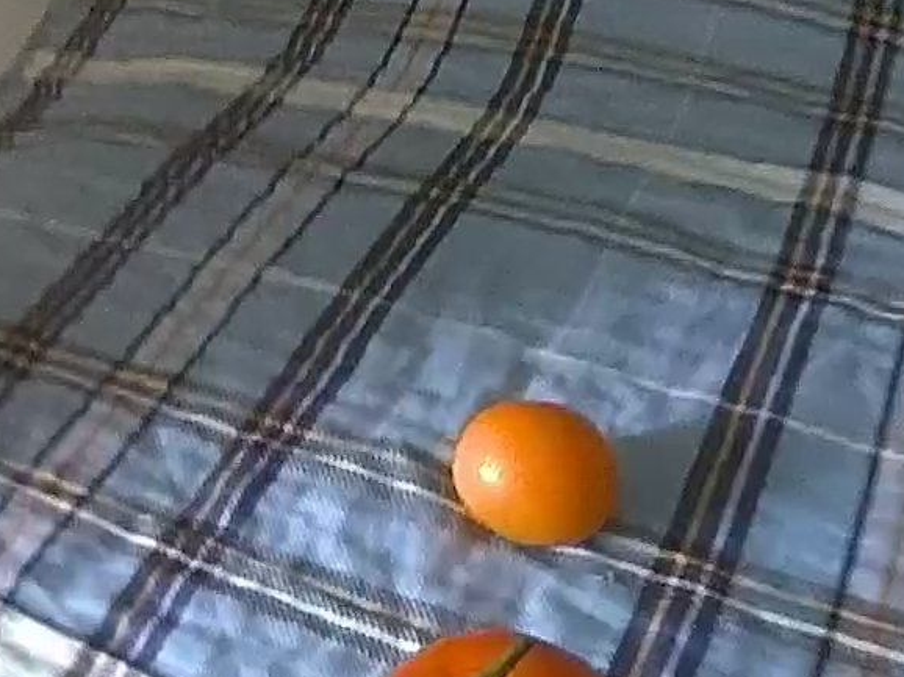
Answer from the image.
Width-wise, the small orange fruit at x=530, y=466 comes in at 3.4 cm.
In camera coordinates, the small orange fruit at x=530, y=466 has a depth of 23.4 cm.
